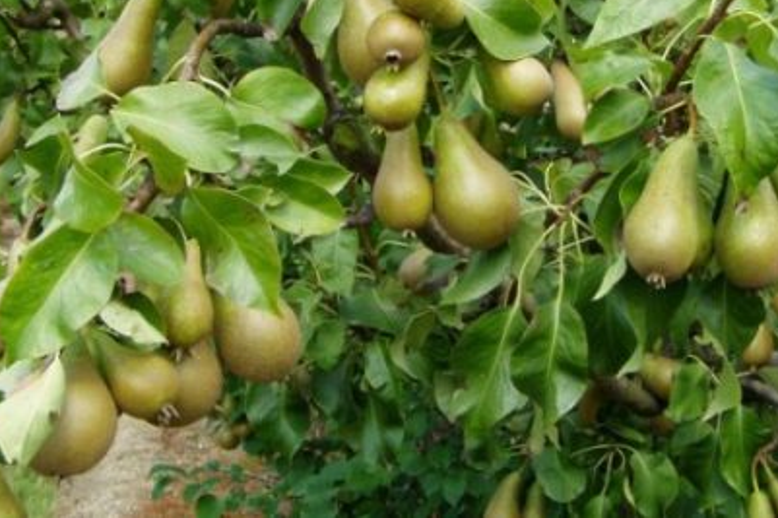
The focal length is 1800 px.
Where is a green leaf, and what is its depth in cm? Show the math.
Pixel: (744, 111)
Endpoints: (716, 39), (767, 175)
Span in the image = sqrt((767 - 716)^2 + (175 - 39)^2) = 145 px
Real span ≈ 9.0 cm
Depth = focal length * real span / span in the image = 1800 * 9.0 / 145 = 111.7 cm
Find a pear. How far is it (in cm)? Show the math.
Pixel: (666, 216)
Endpoints: (652, 284), (685, 134)
Span in the image = sqrt((685 - 652)^2 + (284 - 134)^2) = 154 px
Real span ≈ 10.0 cm
Depth = focal length * real span / span in the image = 1800 * 10.0 / 154 = 116.9 cm
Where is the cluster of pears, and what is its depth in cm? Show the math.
Pixel: (158, 367)
Endpoints: (30, 464), (293, 317)
Span in the image = sqrt((293 - 30)^2 + (464 - 317)^2) = 301 px
Real span ≈ 18.2 cm
Depth = focal length * real span / span in the image = 1800 * 18.2 / 301 = 108.8 cm
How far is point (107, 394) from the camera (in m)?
1.063
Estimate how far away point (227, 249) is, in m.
1.088
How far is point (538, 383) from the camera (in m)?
1.326
